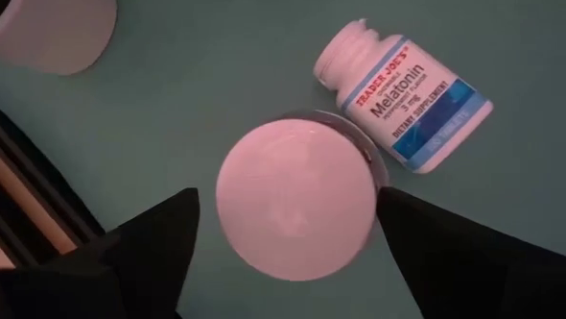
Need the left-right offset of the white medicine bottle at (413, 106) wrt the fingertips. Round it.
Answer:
right 0.07 m
